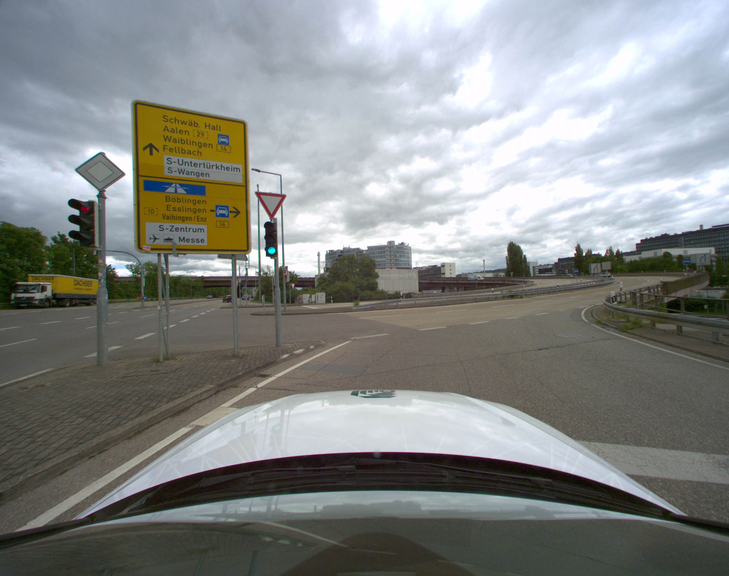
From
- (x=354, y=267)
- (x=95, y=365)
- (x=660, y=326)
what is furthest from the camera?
(x=354, y=267)

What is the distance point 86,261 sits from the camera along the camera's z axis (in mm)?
48161

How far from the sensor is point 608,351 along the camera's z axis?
21.5 feet

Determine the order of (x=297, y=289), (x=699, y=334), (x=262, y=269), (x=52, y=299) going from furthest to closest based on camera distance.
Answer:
(x=262, y=269)
(x=297, y=289)
(x=52, y=299)
(x=699, y=334)

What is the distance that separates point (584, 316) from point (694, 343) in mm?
7620

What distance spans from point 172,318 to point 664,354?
22.8m

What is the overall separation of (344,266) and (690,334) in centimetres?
7186

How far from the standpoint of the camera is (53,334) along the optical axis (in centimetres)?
1063

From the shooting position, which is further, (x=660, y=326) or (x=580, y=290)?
(x=580, y=290)

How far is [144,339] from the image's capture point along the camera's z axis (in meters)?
9.88

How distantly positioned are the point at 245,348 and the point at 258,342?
2.13 metres

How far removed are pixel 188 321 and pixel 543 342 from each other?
1748cm

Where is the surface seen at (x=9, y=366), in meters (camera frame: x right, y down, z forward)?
(-8.09, 1.77, 6.12)

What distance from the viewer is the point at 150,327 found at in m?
13.0

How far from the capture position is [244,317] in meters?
17.6

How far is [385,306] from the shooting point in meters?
23.1

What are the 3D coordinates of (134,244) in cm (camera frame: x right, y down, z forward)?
(-493, -86, 571)

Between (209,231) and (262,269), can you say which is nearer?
(209,231)

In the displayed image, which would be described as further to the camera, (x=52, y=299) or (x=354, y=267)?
(x=354, y=267)

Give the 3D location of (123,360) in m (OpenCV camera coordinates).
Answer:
(-5.50, 1.62, 6.09)

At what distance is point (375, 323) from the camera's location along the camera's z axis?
42.5 ft

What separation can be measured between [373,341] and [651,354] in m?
6.67

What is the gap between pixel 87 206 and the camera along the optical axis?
5353 millimetres
